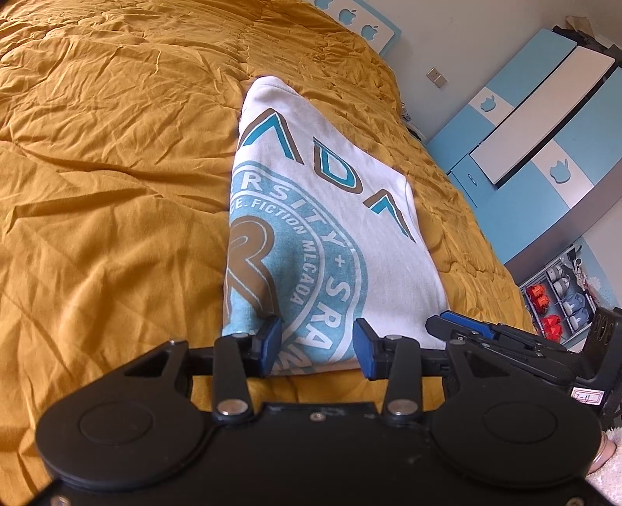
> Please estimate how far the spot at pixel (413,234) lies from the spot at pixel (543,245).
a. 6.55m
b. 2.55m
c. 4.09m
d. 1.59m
d
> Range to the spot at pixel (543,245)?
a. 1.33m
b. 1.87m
a
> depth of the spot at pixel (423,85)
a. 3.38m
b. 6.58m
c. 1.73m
c
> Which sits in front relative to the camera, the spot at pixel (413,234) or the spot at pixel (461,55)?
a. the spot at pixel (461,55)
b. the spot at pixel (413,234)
b
